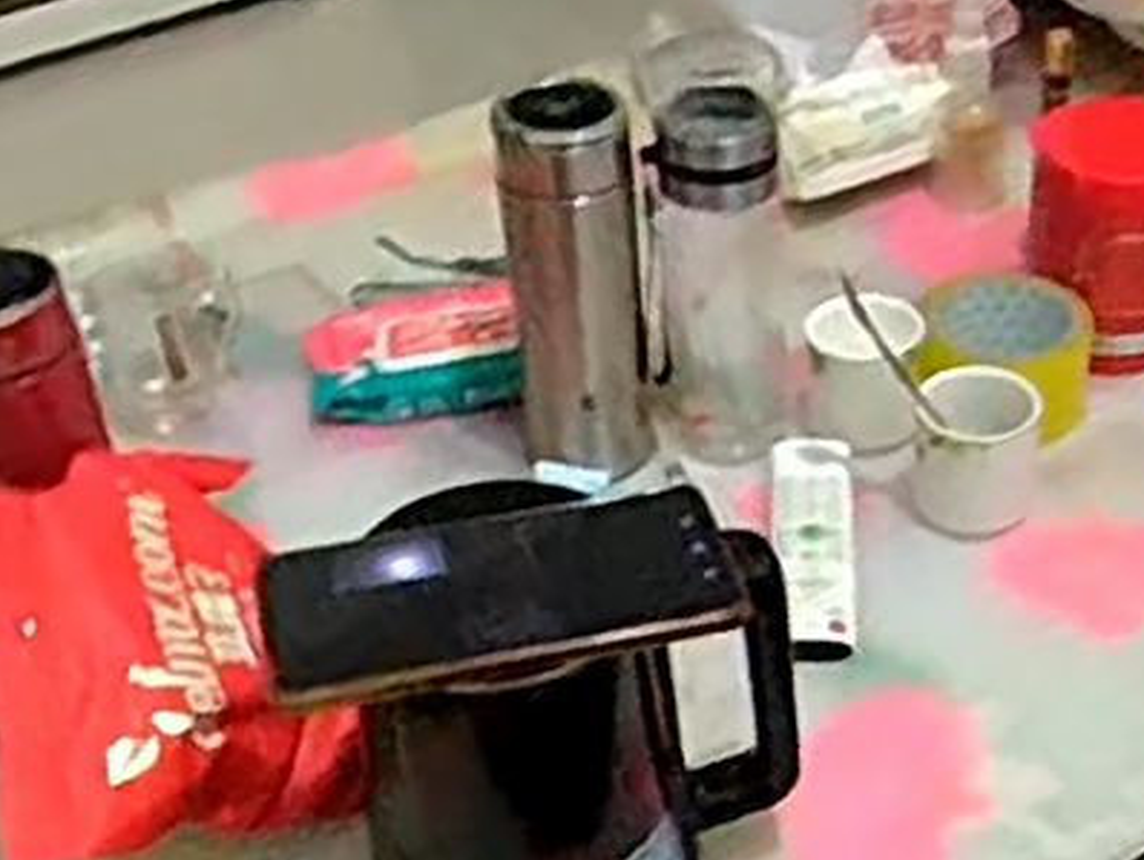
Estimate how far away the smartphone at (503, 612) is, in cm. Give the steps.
Opposite edges: (263, 644), (734, 555)
Physical size across the line of sight ~ 17.2 cm
Size in the image = sqrt((734 - 263)**2 + (644 - 555)**2) = 479 px
Focal length ~ 1740 px
Distance from the camera = focal length * physical size / size in the image = 1740 * 17.2 / 479 = 62.5 cm
